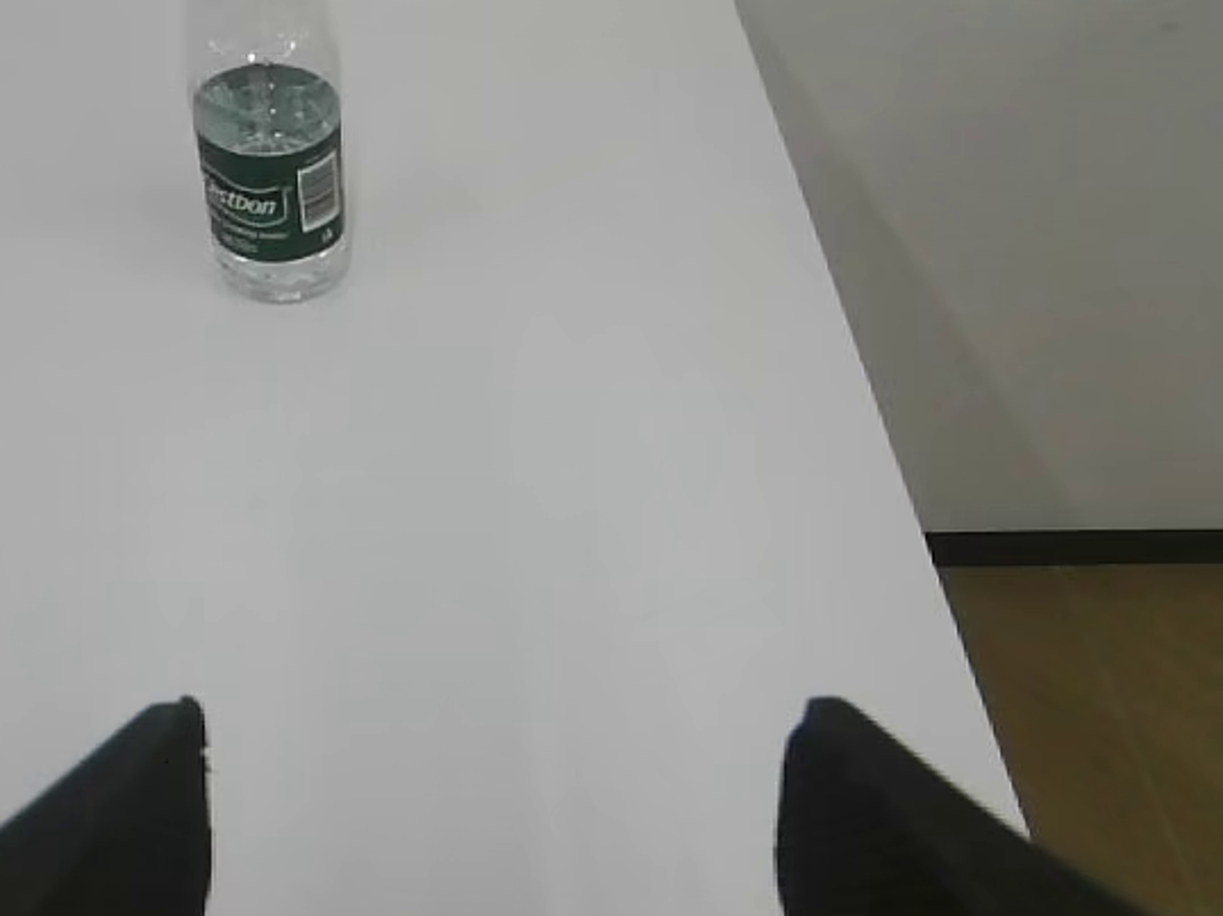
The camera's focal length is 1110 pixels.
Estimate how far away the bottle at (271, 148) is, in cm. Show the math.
Real size ≈ 5.3 cm
Edges: (198, 154), (341, 144)
Size in pixels = √((341 − 198)² + (154 − 144)²) = 143 px
Distance from the camera = focal length × real size / size in pixels = 1110 × 5.3 / 143 = 41.1 cm
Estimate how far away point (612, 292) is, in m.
0.494
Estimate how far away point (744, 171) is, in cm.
55.2
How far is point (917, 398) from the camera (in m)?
1.074
